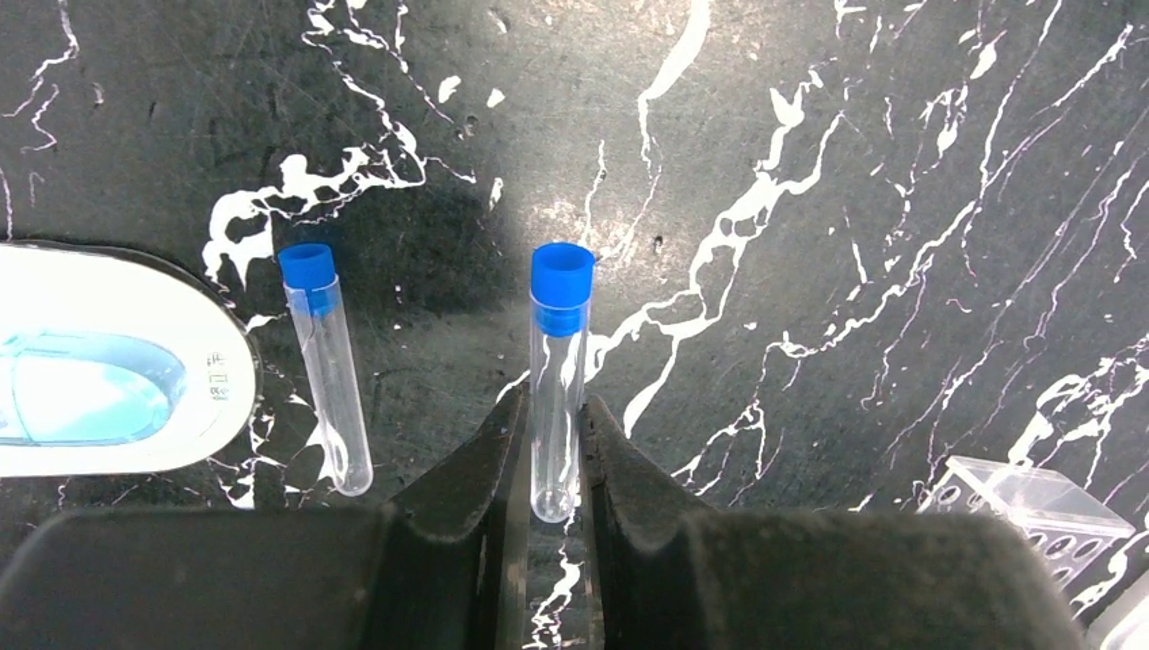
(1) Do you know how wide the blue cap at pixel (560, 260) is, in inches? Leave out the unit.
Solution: 0.5
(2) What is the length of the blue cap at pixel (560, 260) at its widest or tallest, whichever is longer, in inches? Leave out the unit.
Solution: 0.7
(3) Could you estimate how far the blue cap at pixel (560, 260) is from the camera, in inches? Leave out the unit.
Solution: 4.6
